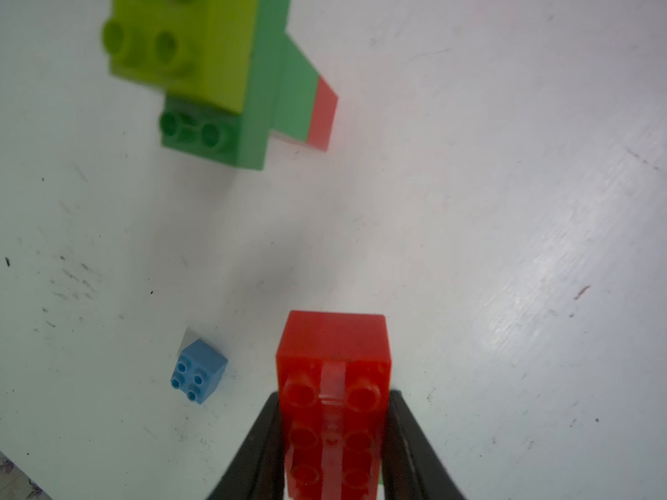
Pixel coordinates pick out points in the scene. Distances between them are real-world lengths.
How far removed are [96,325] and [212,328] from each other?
0.13 m

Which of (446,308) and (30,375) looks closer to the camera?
(446,308)

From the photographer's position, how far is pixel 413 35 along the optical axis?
15.6 cm

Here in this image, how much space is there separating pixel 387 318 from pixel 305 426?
0.12 metres

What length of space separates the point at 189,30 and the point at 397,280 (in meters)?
0.15

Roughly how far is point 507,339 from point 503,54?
0.15 metres

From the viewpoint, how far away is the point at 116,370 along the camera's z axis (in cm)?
27.2

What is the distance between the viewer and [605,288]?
0.503ft

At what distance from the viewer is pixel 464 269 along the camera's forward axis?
17.1 centimetres

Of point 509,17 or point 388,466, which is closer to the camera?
point 388,466

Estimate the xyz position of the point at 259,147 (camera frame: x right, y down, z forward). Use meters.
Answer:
(-0.028, -0.036, 0.105)

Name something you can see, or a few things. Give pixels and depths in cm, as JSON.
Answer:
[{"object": "small blue square brick", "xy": [199, 372], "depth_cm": 21.7}, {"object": "partly built spoon", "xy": [222, 86], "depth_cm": 7.9}, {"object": "red oblong studded plastic brick", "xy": [333, 346], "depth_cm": 8.1}]

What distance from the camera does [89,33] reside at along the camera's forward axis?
21.4 centimetres

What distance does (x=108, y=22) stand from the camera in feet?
0.24

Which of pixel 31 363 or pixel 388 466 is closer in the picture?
pixel 388 466

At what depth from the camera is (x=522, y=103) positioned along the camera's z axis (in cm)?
14.8

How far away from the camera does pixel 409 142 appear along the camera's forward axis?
167mm

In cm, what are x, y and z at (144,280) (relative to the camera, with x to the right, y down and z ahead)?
(-16.2, 2.4, 24.3)
